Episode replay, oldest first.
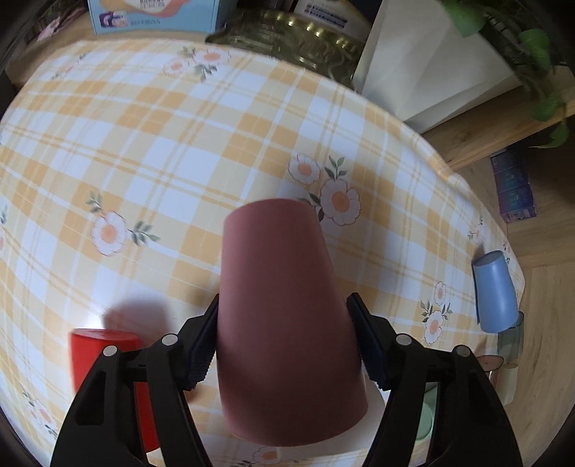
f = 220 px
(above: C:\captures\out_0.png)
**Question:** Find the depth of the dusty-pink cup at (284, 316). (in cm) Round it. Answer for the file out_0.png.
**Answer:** 8

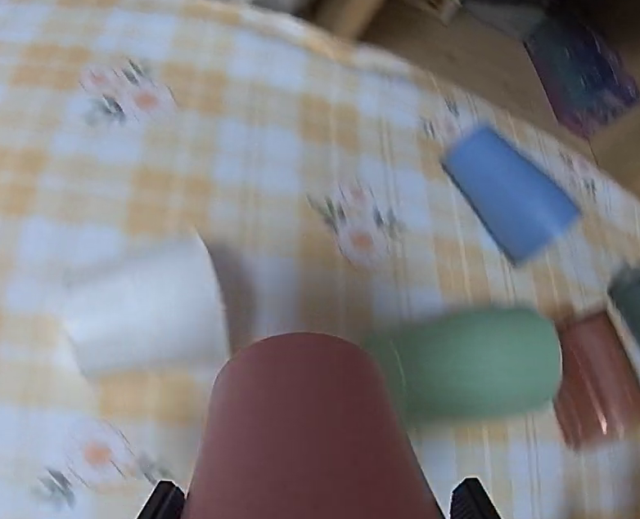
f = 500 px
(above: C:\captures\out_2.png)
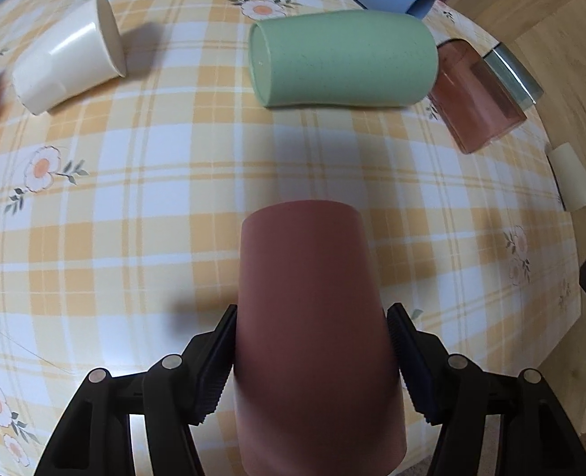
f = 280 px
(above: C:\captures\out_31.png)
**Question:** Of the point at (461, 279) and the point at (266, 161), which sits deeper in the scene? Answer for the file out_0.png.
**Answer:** point at (461, 279)

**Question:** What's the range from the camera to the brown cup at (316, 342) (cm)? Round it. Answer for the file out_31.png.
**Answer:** 8

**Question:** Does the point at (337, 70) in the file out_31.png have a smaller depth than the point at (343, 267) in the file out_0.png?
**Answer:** Yes.

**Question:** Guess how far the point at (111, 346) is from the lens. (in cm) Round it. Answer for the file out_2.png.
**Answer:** 19

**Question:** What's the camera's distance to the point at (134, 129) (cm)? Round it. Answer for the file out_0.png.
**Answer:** 13

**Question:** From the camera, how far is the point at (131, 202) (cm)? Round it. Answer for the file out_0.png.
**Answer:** 13

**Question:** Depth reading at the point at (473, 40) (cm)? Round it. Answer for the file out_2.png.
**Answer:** 62

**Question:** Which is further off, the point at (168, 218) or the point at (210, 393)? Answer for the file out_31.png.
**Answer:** point at (168, 218)

